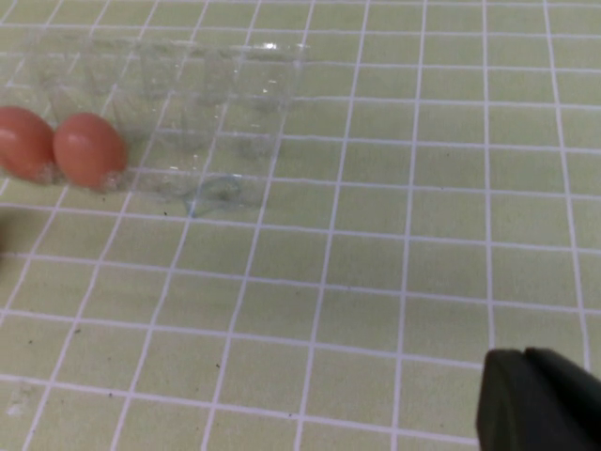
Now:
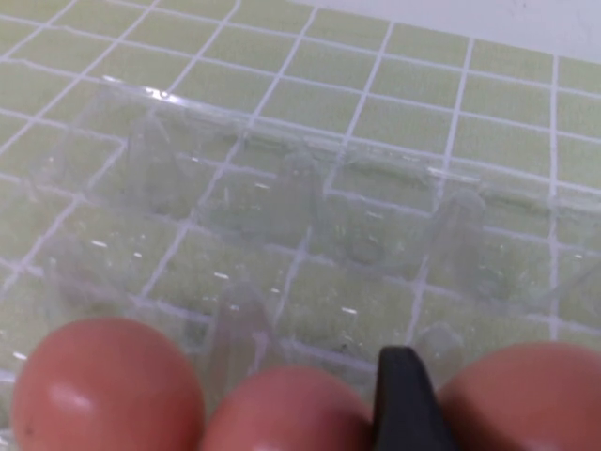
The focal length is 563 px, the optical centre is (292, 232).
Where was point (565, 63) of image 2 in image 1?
out of view
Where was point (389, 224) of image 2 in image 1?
[164, 50]
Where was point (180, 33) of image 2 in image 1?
out of view
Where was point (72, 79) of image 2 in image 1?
out of view
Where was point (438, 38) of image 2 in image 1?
out of view
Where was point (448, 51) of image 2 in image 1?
out of view
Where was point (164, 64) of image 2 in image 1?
out of view
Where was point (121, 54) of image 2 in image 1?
out of view
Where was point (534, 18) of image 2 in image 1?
out of view
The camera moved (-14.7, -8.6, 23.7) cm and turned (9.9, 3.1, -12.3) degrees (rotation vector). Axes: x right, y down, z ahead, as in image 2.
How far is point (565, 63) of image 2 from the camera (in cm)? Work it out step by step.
Match in image 1: out of view, so can't triangulate
Estimated depth ~ 33.0 cm
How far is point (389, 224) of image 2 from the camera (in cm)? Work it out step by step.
Match in image 1: (164, 50)
Lens distortion: small
Corrected for the turn = (164, 50) rotated by (-9.9, -3.1, 12.3) degrees = (168, 125)
Parallax in x = 168 - 389 = -221 px
Pixels from centre = 168 - 292 = -124 px
Depth = (focal length * move right - pixels from centre * move ahead) / parallax = (563 * (-14.7) - (-124) * 23.7) / (-221) = (-8276.1 - (-2938.8)) / (-221) = -5337.3 / (-221) = 24.2 cm
